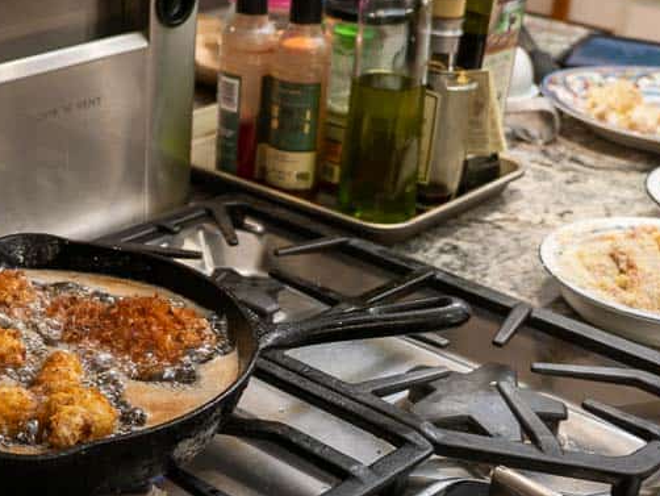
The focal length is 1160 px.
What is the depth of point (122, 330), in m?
0.888
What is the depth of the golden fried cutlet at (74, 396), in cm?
76.5
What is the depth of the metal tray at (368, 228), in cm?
130.1
